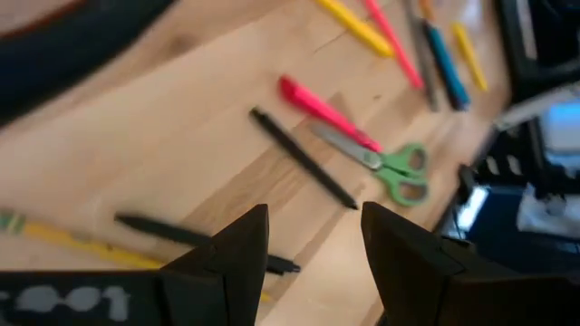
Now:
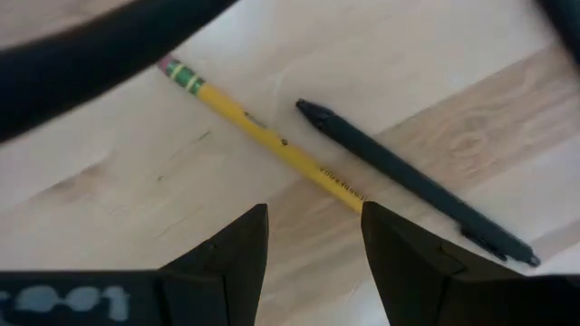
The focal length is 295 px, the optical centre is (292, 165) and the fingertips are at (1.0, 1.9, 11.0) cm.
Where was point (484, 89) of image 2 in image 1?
[243, 176]
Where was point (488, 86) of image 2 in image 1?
[245, 174]
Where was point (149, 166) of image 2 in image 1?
out of view
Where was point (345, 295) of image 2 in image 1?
out of view
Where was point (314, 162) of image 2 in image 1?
[138, 255]
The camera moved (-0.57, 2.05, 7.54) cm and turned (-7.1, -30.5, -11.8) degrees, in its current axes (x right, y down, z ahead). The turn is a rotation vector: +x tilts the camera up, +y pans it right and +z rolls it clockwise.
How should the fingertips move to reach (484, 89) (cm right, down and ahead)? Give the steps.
Match in image 1: (243, 176)
Lens distortion: small
Corrected for the turn = (243, 176) rotated by (7.1, 30.5, 11.8) degrees = (408, 145)
Disparity in x = 408 − 484 = -76 px
Pixels from centre = 408 − 292 = 116 px
Depth = (focal length × move right − pixels from centre × move ahead) ÷ disparity = (295 × (-0.57) − 116 × 7.54) ÷ (-76) = (-168.15 − 874.64) ÷ (-76) = -1042.79 ÷ (-76) = 13.7 cm
Right of the camera ≈ 9.1 cm
Down from the camera ≈ -3.6 cm
From the fingertips = (right, down, depth) − fingertips = (9.1, -3.6, 13.7) − (1.0, 1.9, 11.0) = (8.1, -5.5, 2.7) cm
Between the fingers? no
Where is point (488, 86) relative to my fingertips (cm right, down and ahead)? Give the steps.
Match in image 1: (245, 174)
Lens distortion: small
Corrected for the turn = (245, 174) rotated by (7.1, 30.5, 11.8) degrees = (410, 143)
Disparity in x = 410 − 488 = -78 px
Pixels from centre = 410 − 292 = 118 px
Depth = (focal length × move right − pixels from centre × move ahead) ÷ disparity = (295 × (-0.57) − 118 × 7.54) ÷ (-78) = (-168.15 − 889.72) ÷ (-78) = -1057.87 ÷ (-78) = 13.6 cm
Right of the camera ≈ 9.2 cm
Down from the camera ≈ -3.7 cm
From the fingertips = (right, down, depth) − fingertips = (9.2, -3.7, 13.6) − (1.0, 1.9, 11.0) = (8.2, -5.6, 2.6) cm
Between the fingers? no
